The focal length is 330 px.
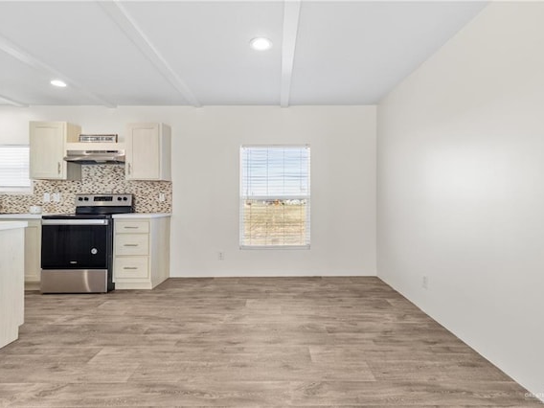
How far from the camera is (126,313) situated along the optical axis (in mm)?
3174

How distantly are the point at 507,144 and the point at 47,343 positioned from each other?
3429 millimetres

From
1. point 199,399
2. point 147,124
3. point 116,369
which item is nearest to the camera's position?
point 199,399

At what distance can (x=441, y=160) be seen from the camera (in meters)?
2.87

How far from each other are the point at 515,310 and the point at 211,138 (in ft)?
13.0

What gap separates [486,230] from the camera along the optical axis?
2.23m

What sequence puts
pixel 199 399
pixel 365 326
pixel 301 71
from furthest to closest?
pixel 301 71 → pixel 365 326 → pixel 199 399

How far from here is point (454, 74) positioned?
2.66 meters

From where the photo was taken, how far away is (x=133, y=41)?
110 inches

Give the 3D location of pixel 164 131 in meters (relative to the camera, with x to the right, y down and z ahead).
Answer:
(-1.45, -0.98, 4.52)

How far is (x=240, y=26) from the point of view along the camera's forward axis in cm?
259

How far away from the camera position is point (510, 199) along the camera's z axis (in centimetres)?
199

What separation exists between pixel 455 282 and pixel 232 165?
3143 mm

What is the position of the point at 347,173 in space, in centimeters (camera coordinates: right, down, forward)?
(107, -43, 474)

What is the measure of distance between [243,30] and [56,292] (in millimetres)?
3558

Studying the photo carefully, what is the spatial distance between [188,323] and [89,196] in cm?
268

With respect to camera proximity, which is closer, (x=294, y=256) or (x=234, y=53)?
(x=234, y=53)

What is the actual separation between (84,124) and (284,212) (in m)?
3.09

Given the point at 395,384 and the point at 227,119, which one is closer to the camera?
the point at 395,384

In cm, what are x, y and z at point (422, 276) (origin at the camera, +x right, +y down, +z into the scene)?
(145, 70, 321)

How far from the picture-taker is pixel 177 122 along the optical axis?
15.6 feet

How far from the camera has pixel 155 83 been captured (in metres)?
3.83

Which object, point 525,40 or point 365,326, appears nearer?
point 525,40
